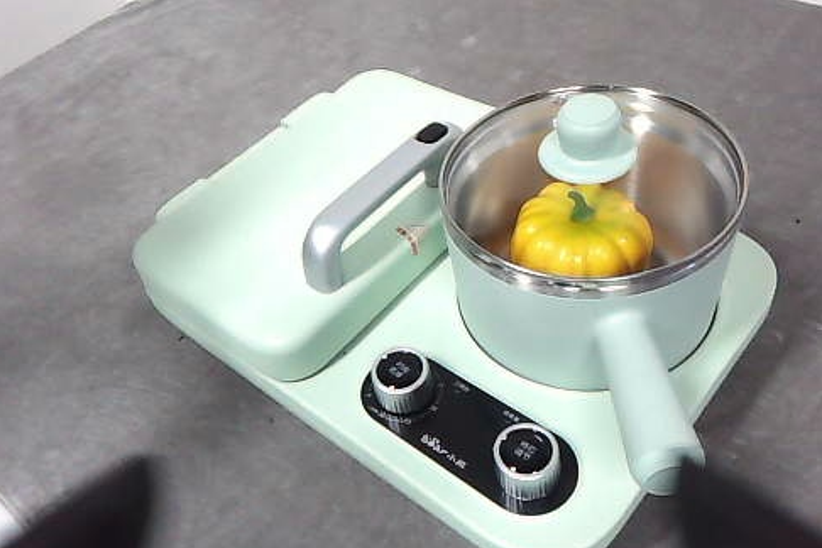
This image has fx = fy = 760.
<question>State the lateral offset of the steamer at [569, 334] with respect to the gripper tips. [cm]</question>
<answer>Something like 8.0 cm right.</answer>
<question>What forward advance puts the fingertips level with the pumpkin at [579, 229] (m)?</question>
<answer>About 0.313 m along the axis.</answer>
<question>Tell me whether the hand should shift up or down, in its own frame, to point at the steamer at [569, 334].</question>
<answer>You'd move down.</answer>
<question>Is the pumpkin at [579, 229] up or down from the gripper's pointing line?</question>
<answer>Shift down.</answer>
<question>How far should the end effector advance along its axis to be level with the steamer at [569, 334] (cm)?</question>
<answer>24.9 cm.</answer>
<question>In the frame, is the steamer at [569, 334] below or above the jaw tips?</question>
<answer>The steamer at [569, 334] appears above the jaw tips in the frame.</answer>
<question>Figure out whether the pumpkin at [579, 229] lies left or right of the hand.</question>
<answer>Right, no doubt.</answer>
